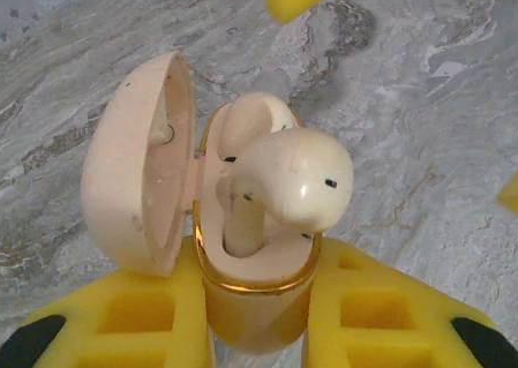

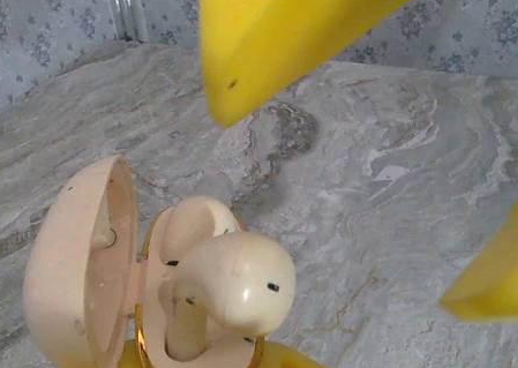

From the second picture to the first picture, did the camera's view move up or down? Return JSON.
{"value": "down"}
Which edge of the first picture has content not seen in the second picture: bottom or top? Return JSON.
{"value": "bottom"}
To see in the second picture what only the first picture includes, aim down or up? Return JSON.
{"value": "down"}
